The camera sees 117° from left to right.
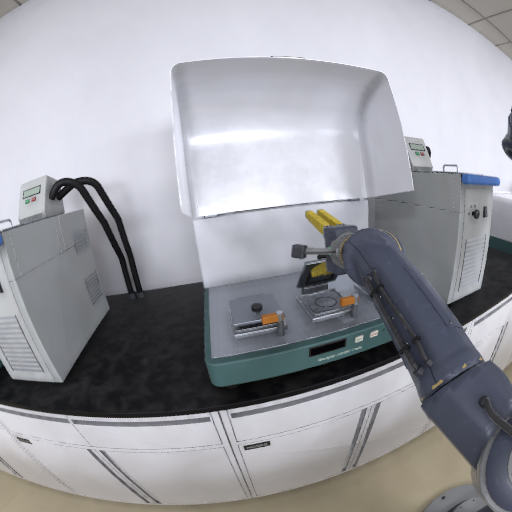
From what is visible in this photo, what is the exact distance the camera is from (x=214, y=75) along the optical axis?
0.570 meters

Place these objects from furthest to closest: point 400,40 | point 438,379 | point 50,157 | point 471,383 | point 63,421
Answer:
point 400,40, point 50,157, point 63,421, point 438,379, point 471,383

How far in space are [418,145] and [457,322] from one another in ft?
3.102

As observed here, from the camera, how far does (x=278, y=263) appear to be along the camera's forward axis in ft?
2.876

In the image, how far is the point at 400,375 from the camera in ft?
2.042

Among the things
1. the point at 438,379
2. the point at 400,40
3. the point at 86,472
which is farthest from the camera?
the point at 400,40

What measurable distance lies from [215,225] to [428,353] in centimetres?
70.5

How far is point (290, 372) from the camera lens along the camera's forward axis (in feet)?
1.705

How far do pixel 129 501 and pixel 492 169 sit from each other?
3353 millimetres

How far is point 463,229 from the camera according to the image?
0.604 m

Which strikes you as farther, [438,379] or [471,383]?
[438,379]

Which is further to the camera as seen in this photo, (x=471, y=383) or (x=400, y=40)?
(x=400, y=40)

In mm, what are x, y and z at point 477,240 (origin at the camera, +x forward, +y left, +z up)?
(635, -775, 54)

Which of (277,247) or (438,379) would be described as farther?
(277,247)

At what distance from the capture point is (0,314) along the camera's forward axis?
40.9 centimetres

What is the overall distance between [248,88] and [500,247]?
157.2cm

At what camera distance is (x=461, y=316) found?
62.4cm

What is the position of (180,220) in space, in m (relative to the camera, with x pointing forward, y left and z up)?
(1.107, 0.346, 0.163)

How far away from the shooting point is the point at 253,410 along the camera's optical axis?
55.6 cm

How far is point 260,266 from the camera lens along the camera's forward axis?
86.7 centimetres

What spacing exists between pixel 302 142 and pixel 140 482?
1.383 meters

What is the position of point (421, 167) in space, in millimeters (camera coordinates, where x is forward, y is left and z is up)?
(822, -673, 360)

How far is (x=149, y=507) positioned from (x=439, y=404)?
142.0 cm
